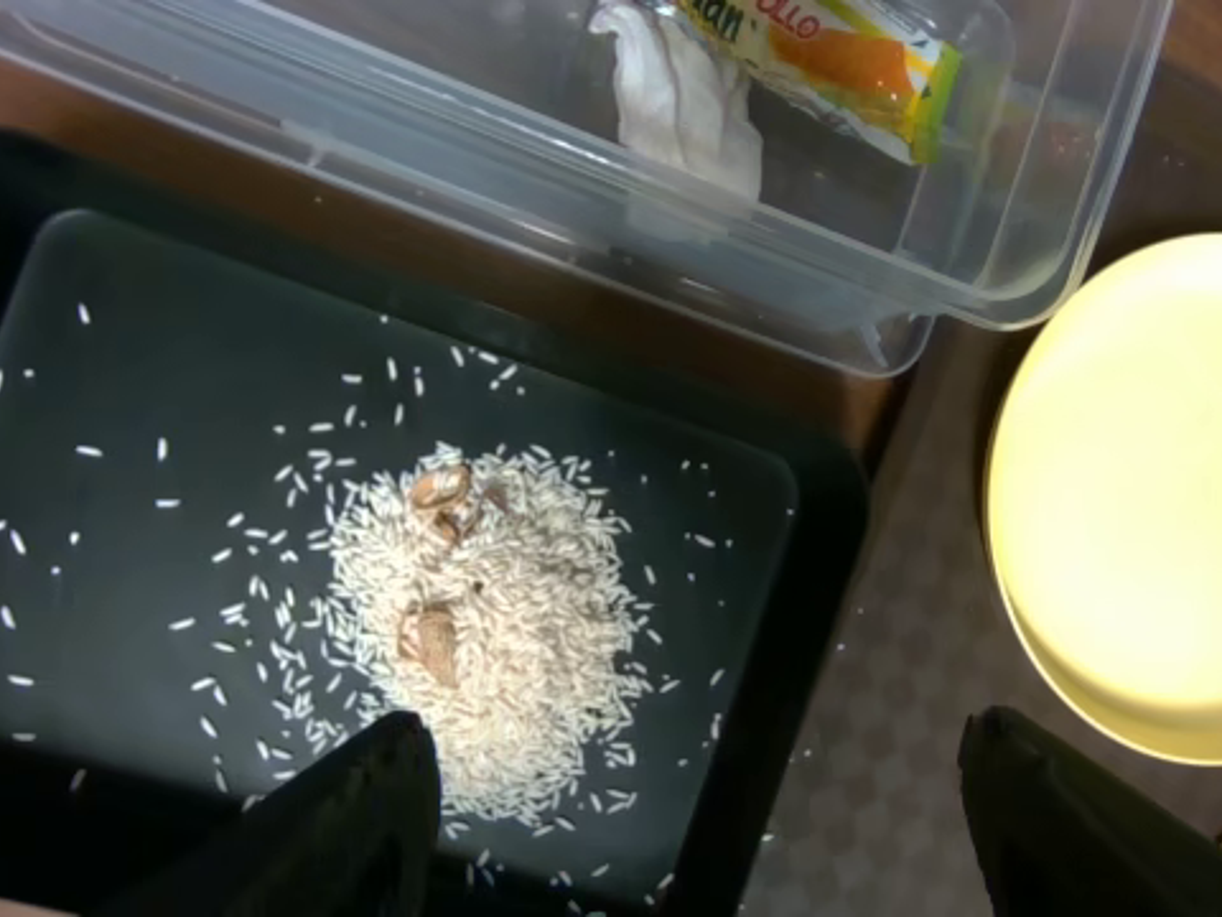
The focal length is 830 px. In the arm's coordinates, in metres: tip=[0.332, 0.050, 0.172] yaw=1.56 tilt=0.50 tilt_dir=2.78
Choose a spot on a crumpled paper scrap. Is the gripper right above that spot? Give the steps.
Crumpled paper scrap: pixel (675, 103)
Where the gripper would land: (588, 569)
Error right in the image ≈ 0.022 m
Error up in the image ≈ 0.138 m
Image right, in the arm's axes = (cos(yaw), sin(yaw)) = (cos(1.56), sin(1.56)) = (0.011, 1.000)
Image up, in the arm's axes = (-sin(yaw), cos(yaw)) = (-1.000, 0.011)
Move = error right * image right + error up * image up = 0.022 * (0.011, 1.000) + 0.138 * (-1.000, 0.011) = (-0.138, 0.024) m
Goal = tip + move = (0.332, 0.050) + (-0.138, 0.024) = (0.194, 0.074) m
Length of the move = sqrt((-0.138)^2 + 0.024^2) = 0.140 m
Lined up (within 0.02 m)? 0.140 >= 0.02, so no
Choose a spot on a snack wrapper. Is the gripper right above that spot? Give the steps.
Snack wrapper: pixel (854, 52)
Where the gripper would land: (588, 569)
Error right in the image ≈ 0.079 m
Error up in the image ≈ 0.165 m
Image right, in the arm's axes = (cos(yaw), sin(yaw)) = (cos(1.56), sin(1.56)) = (0.011, 1.000)
Image up, in the arm's axes = (-sin(yaw), cos(yaw)) = (-1.000, 0.011)
Move = error right * image right + error up * image up = 0.079 * (0.011, 1.000) + 0.165 * (-1.000, 0.011) = (-0.164, 0.081) m
Goal = tip + move = (0.332, 0.050) + (-0.164, 0.081) = (0.168, 0.131) m
Length of the move = sqrt((-0.164)^2 + 0.081^2) = 0.183 m
Lined up (within 0.02 m)? 0.183 >= 0.02, so no
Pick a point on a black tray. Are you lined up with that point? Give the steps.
Black tray: pixel (26, 383)
Where the gripper would land: (588, 569)
Error right in the image ≈ -0.166 m
Error up in the image ≈ 0.055 m
Image right, in the arm's axes = (cos(yaw), sin(yaw)) = (cos(1.56), sin(1.56)) = (0.011, 1.000)
Image up, in the arm's axes = (-sin(yaw), cos(yaw)) = (-1.000, 0.011)
Move = error right * image right + error up * image up = -0.166 * (0.011, 1.000) + 0.055 * (-1.000, 0.011) = (-0.057, -0.165) m
Goal = tip + move = (0.332, 0.050) + (-0.057, -0.165) = (0.275, -0.115) m
Length of the move = sqrt((-0.057)^2 + (-0.165)^2) = 0.175 m
Lined up (within 0.02 m)? 0.175 >= 0.02, so no
